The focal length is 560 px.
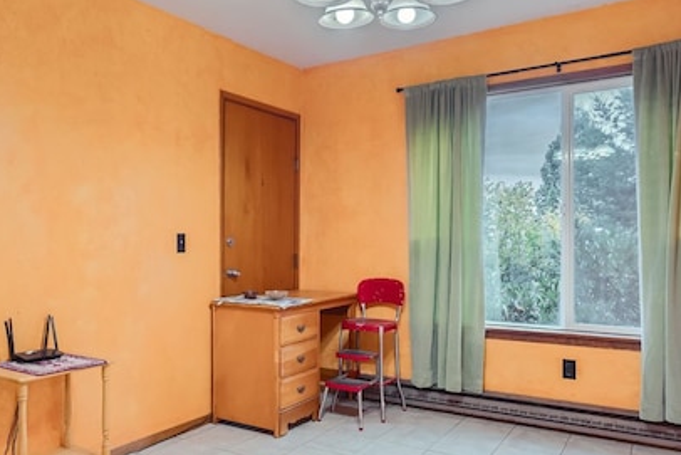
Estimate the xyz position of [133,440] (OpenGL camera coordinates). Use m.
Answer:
(-1.21, -1.24, -3.14)

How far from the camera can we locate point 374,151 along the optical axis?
441 centimetres

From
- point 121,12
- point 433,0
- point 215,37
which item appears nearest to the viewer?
point 433,0

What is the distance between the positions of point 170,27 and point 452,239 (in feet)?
7.57

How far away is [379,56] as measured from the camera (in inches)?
174

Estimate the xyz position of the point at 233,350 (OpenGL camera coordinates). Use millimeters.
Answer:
(-706, -808, -3635)

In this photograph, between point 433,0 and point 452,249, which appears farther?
point 452,249

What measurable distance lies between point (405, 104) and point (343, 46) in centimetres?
63

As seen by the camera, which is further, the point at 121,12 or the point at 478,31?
the point at 478,31

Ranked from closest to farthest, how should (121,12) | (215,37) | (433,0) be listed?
(433,0)
(121,12)
(215,37)

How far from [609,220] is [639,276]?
39 cm

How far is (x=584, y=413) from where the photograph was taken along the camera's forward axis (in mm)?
3638

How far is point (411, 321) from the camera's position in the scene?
4110 mm

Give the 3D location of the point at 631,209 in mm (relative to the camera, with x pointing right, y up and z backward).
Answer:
(1760, 106, -3649)

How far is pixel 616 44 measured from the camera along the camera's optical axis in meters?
3.64

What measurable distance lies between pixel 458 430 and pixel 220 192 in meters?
2.23

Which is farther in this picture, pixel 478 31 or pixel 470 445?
pixel 478 31

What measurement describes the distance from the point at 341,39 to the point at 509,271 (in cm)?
200

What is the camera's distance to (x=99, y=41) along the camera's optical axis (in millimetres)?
3024

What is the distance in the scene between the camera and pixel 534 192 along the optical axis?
3956mm

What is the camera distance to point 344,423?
3.78m

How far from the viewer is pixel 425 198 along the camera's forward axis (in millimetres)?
4106

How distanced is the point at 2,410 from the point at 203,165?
1908 mm
